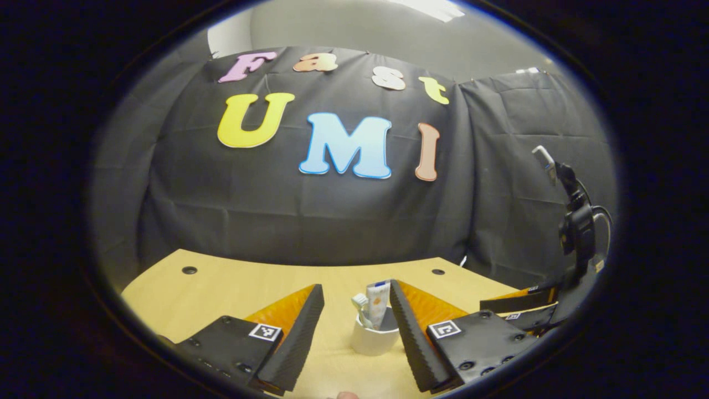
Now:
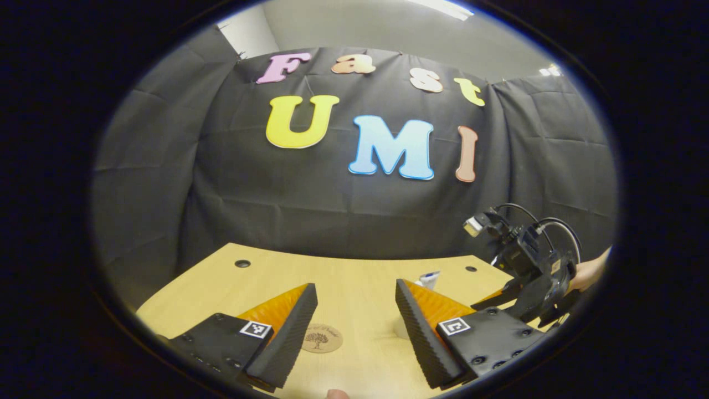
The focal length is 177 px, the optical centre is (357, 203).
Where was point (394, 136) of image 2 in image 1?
[349, 134]
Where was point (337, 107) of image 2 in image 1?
[291, 104]
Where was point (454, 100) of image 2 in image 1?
[416, 97]
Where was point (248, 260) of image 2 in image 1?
[195, 266]
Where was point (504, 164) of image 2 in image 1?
[468, 163]
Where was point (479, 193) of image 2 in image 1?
[442, 192]
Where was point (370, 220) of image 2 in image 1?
[322, 224]
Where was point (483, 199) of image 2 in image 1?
[446, 198]
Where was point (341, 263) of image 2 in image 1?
[292, 271]
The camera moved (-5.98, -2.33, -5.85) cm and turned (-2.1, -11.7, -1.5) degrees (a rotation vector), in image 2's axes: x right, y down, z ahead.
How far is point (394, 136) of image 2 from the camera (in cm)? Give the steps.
In image 1: (349, 134)
Lens distortion: too large to triangulate
Estimated depth ≈ 87.7 cm
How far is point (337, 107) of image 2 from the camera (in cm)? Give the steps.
In image 1: (291, 104)
Lens distortion: too large to triangulate
Estimated depth ≈ 82.0 cm
